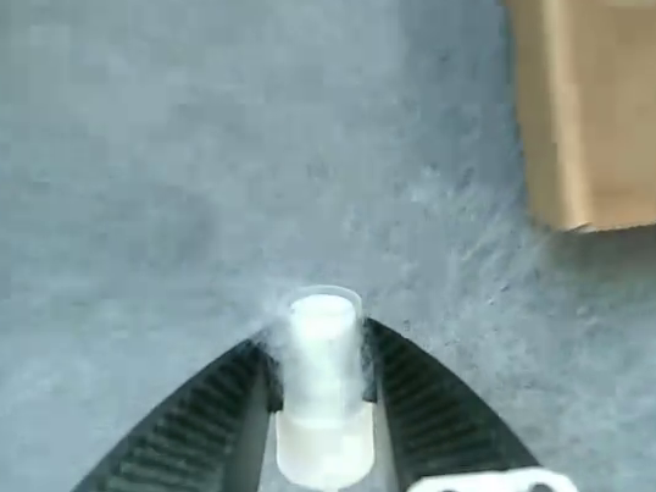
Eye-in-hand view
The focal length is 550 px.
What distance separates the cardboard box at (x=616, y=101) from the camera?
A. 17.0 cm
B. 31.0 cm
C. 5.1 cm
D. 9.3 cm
A
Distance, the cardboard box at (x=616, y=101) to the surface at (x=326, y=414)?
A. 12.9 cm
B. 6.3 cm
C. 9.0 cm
A
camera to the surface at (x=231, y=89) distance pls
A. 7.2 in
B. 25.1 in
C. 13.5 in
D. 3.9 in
A
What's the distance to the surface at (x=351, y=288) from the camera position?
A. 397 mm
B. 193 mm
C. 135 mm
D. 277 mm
B
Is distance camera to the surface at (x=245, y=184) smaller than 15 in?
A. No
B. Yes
B
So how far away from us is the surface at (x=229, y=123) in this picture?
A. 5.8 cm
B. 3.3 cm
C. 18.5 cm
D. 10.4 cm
C
